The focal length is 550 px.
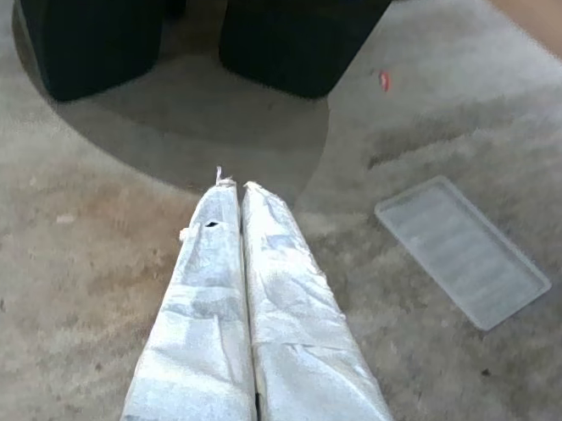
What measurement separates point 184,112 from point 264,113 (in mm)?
163

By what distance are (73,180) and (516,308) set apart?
0.767 m

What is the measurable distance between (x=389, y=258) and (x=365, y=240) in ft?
0.163

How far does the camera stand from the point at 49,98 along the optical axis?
0.989 m

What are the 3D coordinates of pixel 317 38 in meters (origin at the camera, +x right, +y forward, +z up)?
(0.062, 1.055, 0.318)

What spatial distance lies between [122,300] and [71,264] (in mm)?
99

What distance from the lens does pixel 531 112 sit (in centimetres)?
134.4

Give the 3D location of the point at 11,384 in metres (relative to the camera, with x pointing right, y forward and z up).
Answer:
(-0.352, 0.663, -0.230)

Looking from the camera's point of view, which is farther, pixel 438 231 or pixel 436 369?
pixel 438 231

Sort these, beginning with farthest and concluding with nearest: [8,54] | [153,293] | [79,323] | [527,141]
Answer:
1. [527,141]
2. [8,54]
3. [153,293]
4. [79,323]

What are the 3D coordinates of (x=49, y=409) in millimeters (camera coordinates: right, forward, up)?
(-297, 660, -258)

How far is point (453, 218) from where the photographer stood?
3.501ft

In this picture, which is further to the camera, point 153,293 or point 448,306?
point 448,306

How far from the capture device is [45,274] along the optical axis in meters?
0.772

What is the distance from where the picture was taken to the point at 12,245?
0.785 metres

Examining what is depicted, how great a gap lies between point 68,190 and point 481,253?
722 mm

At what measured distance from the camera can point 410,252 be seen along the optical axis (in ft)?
3.244

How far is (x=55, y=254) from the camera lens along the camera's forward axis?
79.6 cm

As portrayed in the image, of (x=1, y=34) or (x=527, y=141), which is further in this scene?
(x=527, y=141)

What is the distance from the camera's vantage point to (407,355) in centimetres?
86.3

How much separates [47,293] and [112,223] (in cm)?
15.9

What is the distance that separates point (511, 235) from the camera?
1.078m

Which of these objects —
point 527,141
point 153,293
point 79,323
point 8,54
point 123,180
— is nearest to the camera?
point 79,323
